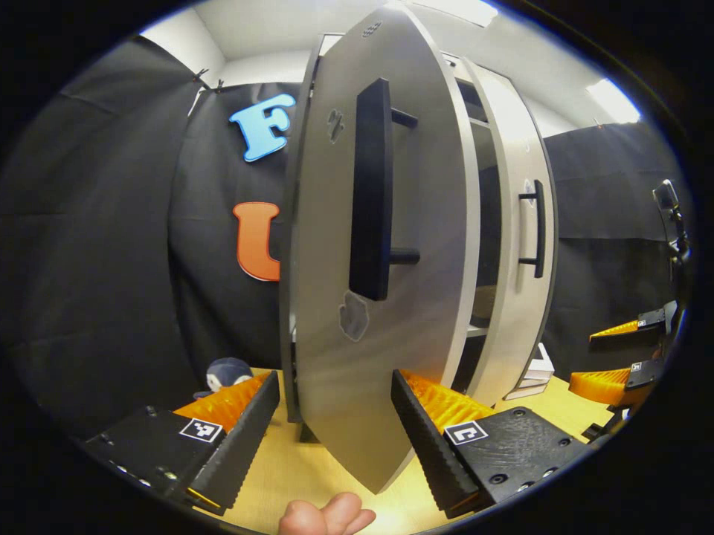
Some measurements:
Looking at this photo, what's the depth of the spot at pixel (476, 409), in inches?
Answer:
The depth is 3 inches.
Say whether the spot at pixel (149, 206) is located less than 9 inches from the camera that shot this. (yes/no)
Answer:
No
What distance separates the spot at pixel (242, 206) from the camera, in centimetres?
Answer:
That's 74 centimetres.
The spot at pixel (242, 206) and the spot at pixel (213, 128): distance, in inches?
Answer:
They're about 17 inches apart.
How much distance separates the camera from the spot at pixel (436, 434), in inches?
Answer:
3 inches from the camera.
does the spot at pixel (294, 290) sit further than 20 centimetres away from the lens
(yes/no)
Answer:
Yes
